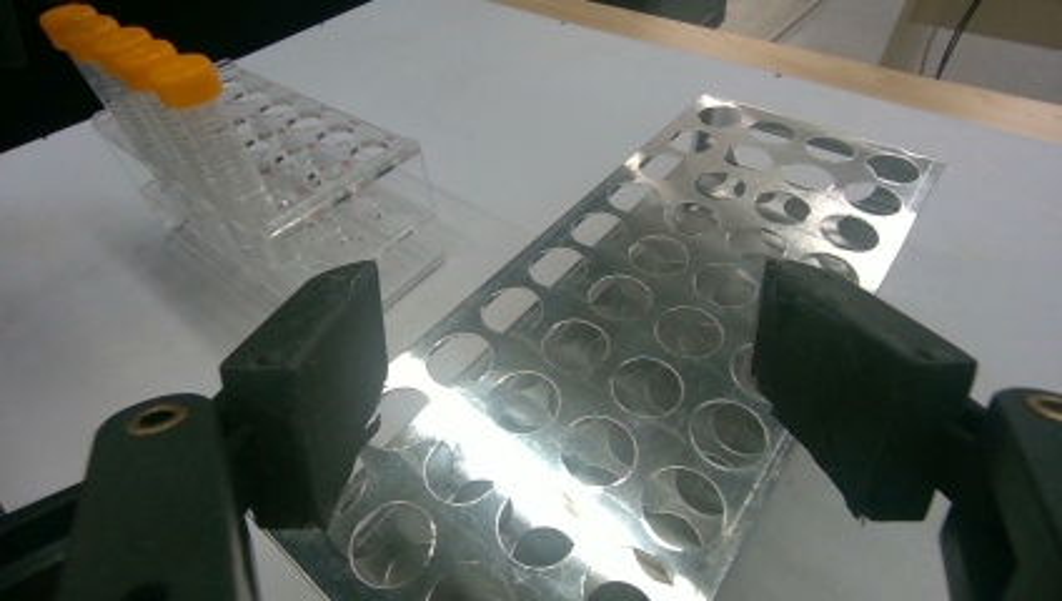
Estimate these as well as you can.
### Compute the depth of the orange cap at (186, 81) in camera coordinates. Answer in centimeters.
About 18.6 centimeters from the camera.

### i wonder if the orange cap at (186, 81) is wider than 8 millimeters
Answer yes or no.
yes

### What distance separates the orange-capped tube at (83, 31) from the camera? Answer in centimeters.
About 21.6 centimeters from the camera.

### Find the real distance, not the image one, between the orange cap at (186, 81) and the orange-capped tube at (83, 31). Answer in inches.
Estimated: 2.9 inches.

